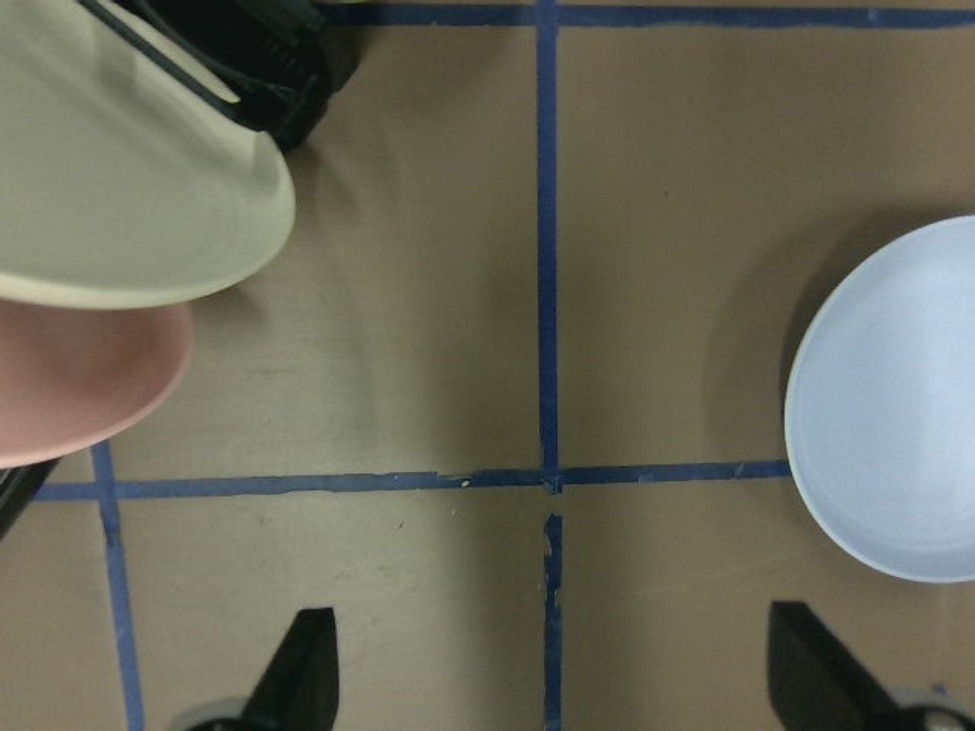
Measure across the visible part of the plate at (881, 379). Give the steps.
Real size ≈ 17.2 cm
Edges: (879, 250), (879, 568)
Apparent size = 568 - 250 = 318 px
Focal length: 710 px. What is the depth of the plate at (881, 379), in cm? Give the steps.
Depth = focal length · real size / apparent size = 710 · 17.2 / 318 = 38.4 cm
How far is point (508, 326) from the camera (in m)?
0.375
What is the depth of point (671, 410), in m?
0.388
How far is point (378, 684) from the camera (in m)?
0.408
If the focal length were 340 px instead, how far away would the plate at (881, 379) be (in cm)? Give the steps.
Depth = focal length · real size / apparent size = 340 · 17.2 / 318 = 18.4 cm
